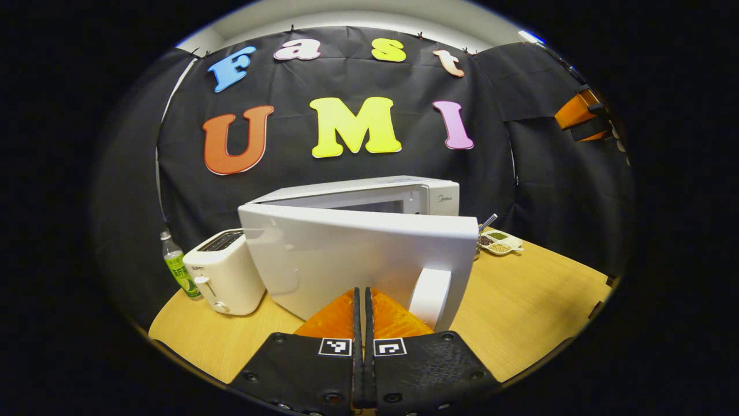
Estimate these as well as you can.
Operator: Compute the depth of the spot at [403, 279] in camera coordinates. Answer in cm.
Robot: 13.1 cm
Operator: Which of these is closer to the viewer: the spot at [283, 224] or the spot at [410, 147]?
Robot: The spot at [283, 224]
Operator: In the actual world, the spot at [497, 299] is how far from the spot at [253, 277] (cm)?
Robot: 49.7 cm
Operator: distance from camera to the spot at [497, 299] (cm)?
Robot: 25.8 cm
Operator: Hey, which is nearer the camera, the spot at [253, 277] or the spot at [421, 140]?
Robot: The spot at [253, 277]
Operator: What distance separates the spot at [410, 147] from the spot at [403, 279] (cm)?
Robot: 68.2 cm
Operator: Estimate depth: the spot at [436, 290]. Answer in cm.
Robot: 10.3 cm
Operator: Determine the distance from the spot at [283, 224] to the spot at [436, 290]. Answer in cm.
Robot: 15.5 cm
